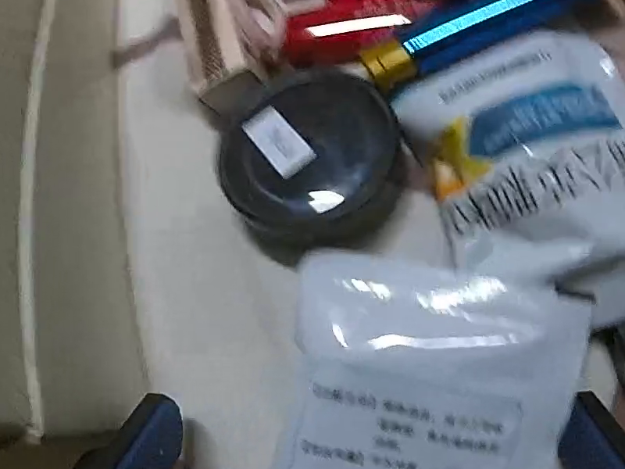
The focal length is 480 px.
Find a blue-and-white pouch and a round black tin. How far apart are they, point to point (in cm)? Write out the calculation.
Blue-and-white pouch: at (551, 167), depth ≈ 10.1 cm
Round black tin: at (312, 163), depth ≈ 11.7 cm
Gap in the image plane ≈ 5.5 cm
Depth gap = 11.7 − 10.1 = 1.6 cm
Straight-line distance = √(gap in the image plane² + depth gap²) = √(5.5² + 1.6²) = 5.7 cm
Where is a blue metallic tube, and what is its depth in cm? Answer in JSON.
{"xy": [488, 19], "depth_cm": 11.4}
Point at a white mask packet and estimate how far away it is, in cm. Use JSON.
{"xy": [418, 433], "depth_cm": 9.8}
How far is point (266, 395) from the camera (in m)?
0.120
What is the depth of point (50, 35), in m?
0.107
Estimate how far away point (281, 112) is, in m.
0.121
